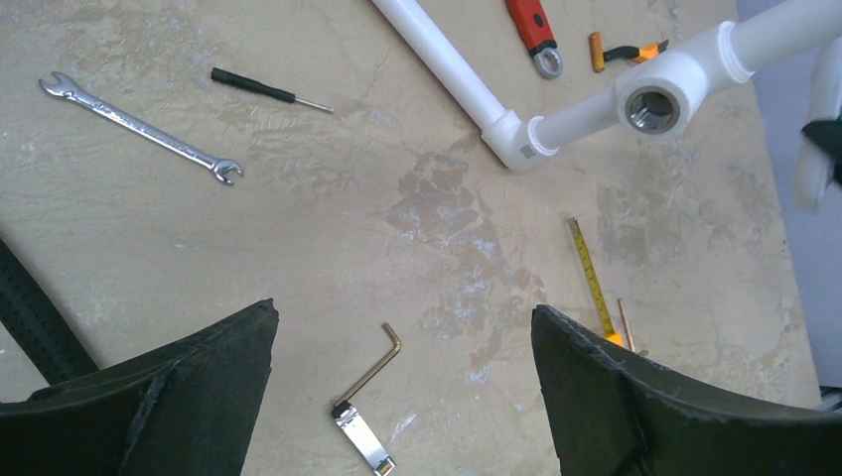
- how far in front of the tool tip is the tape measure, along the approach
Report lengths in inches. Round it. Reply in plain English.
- The tape measure lies ahead of the gripper tips, along the gripper axis, by 7 in.
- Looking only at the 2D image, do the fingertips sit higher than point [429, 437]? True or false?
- True.
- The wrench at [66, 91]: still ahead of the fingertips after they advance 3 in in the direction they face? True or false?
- true
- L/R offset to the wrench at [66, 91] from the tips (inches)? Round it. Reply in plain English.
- To line the gripper up with the wrench at [66, 91], it needs to move 8 in left.
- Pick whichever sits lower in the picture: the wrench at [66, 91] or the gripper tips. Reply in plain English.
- In the picture, the gripper tips appear lower than the wrench at [66, 91].
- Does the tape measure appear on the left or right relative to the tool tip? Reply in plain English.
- To line up with the tape measure, the gripper must shift right.
